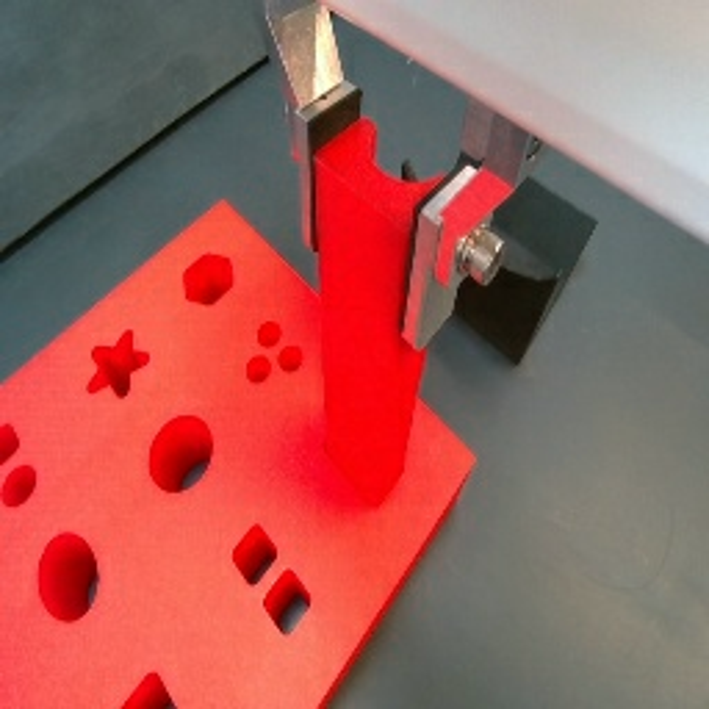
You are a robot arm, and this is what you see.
> Farther one, pixel (294, 618) or pixel (54, 92)?
Pixel (54, 92).
> Pixel (383, 386) nearer to the lens than pixel (300, 148)? (Y/N)
N.
> how far apart pixel (353, 452) and pixel (569, 383)
Approx. 193 millimeters.
> Would you say pixel (353, 452) is behind pixel (538, 342), depth-wise, from the camera's view? (Y/N)
N.
> Can you measure pixel (538, 342) to pixel (294, 618)?
Approx. 229 millimeters.
> distance pixel (383, 386) and pixel (54, 92)
Approx. 386 millimeters.
> Is pixel (569, 383) less than 470 millimeters out from the lens? (Y/N)
Y.
